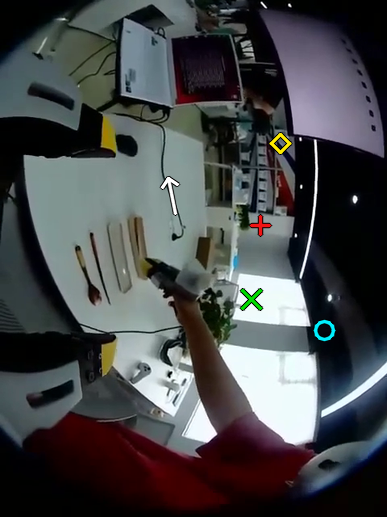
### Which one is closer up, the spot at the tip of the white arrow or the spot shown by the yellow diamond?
spot at the tip of the white arrow

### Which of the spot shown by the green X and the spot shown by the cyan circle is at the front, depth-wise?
spot shown by the cyan circle

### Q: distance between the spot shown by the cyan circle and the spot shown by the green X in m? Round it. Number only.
2.0

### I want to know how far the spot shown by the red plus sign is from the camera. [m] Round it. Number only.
5.8

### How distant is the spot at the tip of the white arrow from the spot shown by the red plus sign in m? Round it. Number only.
5.7

